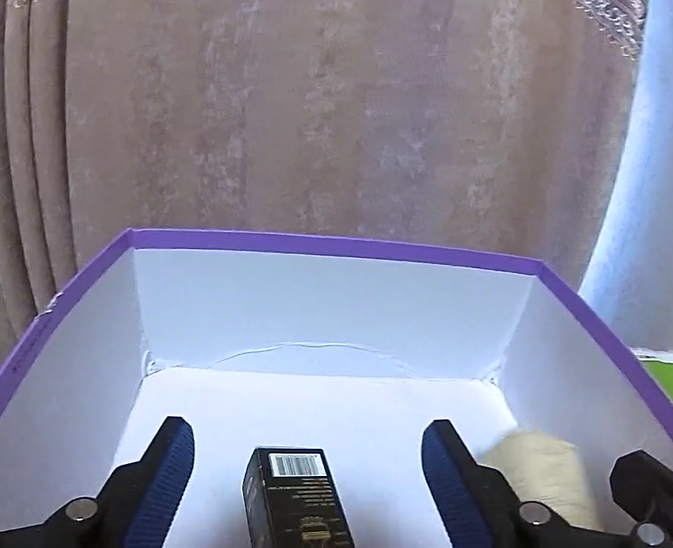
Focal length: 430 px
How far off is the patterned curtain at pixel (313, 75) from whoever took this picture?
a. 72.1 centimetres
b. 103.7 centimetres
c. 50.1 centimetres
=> c.
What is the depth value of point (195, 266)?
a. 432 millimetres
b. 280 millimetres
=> b.
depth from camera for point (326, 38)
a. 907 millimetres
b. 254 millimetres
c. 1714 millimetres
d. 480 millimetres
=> d.
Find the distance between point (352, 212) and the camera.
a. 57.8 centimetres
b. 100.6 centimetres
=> a.
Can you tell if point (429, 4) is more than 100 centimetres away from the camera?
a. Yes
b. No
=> b.
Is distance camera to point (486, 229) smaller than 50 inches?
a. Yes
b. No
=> a.
